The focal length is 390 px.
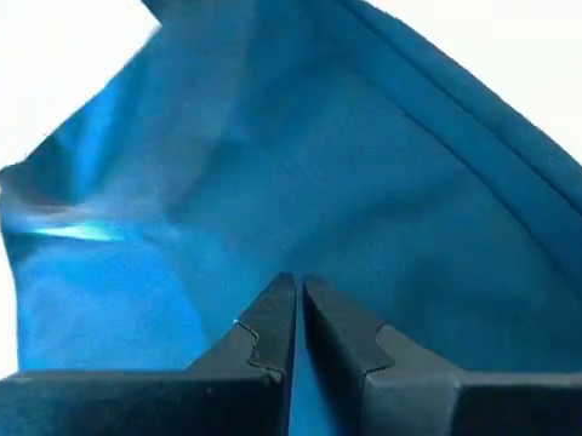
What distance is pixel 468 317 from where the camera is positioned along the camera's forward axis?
161 millimetres

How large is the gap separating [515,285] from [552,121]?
0.321 ft

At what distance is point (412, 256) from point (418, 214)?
0.061 feet

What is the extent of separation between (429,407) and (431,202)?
0.141 meters

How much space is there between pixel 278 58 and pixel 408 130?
7.2 cm

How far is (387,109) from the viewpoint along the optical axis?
0.614 feet

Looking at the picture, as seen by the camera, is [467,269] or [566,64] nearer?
[467,269]

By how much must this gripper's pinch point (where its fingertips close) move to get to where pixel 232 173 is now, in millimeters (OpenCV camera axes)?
(-32, -42, 86)

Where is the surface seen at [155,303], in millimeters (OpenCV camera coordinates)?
(-68, 43, 193)

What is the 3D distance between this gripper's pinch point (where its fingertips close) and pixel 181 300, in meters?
0.099

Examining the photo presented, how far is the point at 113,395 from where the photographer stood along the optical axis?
33mm

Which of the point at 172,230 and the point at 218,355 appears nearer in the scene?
the point at 218,355

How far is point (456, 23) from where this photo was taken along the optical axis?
0.239 m

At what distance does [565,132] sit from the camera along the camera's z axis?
0.203 m

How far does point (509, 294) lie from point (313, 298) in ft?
0.357

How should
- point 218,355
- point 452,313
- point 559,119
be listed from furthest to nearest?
point 559,119 → point 452,313 → point 218,355

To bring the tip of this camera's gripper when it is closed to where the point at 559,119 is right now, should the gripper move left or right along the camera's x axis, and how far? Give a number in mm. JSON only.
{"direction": "right", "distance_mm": 132}

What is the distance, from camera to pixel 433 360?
63mm

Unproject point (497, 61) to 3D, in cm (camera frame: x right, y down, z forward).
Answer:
(11.3, -8.6, 22.4)

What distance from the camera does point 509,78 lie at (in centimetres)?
21.9

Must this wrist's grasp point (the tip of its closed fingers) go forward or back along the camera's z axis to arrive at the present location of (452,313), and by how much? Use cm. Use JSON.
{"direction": "forward", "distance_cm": 5.3}

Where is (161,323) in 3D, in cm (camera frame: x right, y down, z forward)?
(-6.4, 5.3, 19.0)

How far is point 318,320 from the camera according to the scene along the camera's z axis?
0.084m

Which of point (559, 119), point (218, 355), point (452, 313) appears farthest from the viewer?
point (559, 119)

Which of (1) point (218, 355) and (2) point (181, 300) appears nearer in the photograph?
(1) point (218, 355)

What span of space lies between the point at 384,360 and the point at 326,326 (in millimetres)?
19

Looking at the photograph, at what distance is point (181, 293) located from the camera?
0.623 feet
